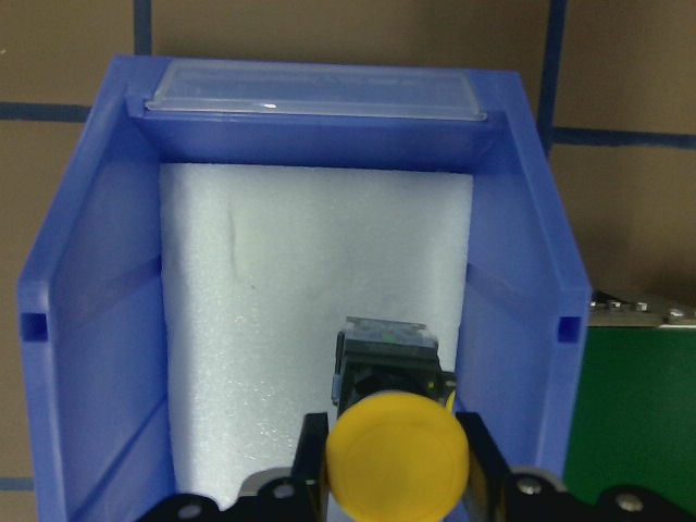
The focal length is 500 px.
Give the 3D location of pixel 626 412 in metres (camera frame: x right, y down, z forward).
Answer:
(0.148, 0.080, 0.269)

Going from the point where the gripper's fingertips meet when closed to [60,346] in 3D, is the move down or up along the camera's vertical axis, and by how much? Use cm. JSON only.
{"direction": "up", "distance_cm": 2.7}

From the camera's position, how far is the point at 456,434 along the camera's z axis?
127 mm

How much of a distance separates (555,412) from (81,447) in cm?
18.8

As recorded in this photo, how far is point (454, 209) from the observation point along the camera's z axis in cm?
28.4

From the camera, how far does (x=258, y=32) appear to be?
28.8cm

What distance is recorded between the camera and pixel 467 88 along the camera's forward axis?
249 mm

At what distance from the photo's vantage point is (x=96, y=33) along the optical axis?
0.283 metres

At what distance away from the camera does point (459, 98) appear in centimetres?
24.5

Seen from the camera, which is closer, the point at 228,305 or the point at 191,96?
the point at 191,96

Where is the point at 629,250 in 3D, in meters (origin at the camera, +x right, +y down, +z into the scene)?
(0.182, -0.008, 0.329)

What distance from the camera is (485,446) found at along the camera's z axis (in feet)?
0.431

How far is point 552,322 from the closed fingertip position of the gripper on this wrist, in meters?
0.077

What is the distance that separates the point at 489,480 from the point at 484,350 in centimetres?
14.0

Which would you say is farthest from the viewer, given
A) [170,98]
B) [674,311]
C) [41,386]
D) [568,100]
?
[568,100]

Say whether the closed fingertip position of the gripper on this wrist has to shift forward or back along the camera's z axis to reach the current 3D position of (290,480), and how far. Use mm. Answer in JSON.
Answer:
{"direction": "back", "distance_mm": 41}

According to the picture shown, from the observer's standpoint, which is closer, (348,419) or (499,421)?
(348,419)

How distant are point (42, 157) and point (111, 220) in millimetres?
114

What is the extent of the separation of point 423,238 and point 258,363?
0.393ft

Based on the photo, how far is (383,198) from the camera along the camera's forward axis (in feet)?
0.921

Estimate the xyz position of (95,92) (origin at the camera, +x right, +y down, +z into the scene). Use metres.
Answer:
(-0.147, -0.098, 0.289)

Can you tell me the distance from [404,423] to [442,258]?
0.173 meters

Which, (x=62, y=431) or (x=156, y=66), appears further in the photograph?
(x=156, y=66)

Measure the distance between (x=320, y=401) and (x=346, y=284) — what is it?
73 millimetres

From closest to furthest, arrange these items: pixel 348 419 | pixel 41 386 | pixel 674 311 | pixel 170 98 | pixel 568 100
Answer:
1. pixel 348 419
2. pixel 41 386
3. pixel 170 98
4. pixel 674 311
5. pixel 568 100

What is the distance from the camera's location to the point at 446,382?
0.541ft

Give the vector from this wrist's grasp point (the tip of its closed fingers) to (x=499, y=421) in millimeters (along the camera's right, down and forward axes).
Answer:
(57, 16, 74)
